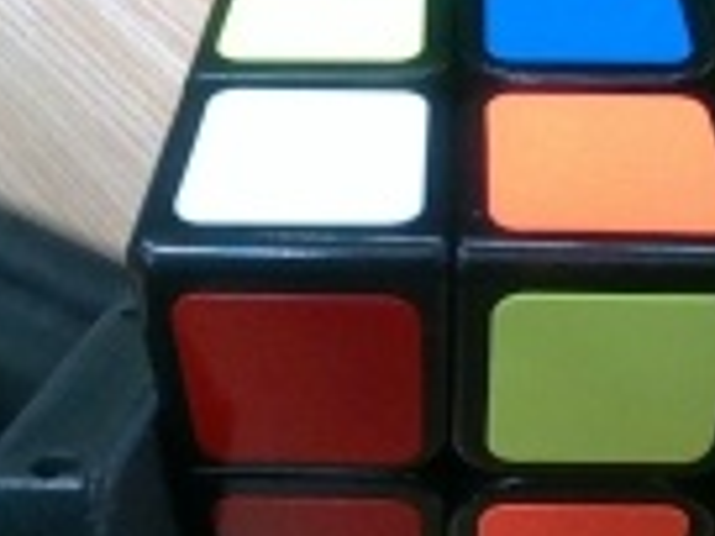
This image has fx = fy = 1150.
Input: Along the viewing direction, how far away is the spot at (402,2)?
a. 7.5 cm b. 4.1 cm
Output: a
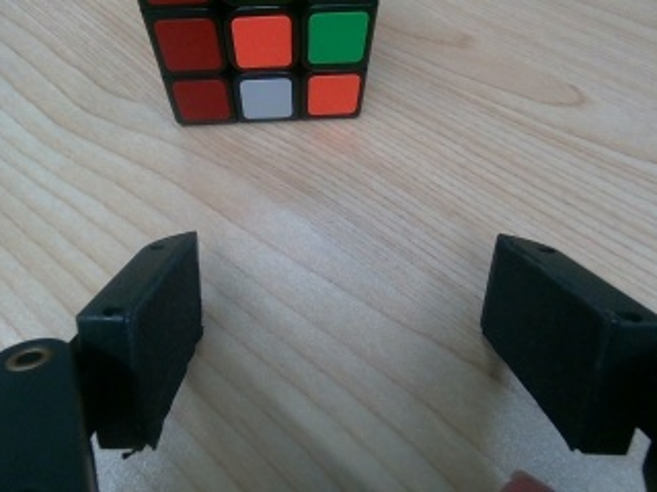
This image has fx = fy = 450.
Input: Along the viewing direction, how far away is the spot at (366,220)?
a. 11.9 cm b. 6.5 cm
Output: a
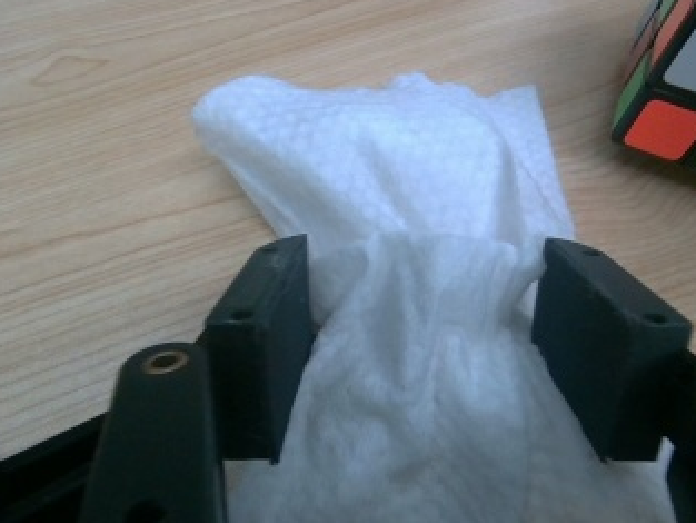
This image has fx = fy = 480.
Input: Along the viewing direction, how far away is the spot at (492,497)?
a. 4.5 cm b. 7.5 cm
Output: b
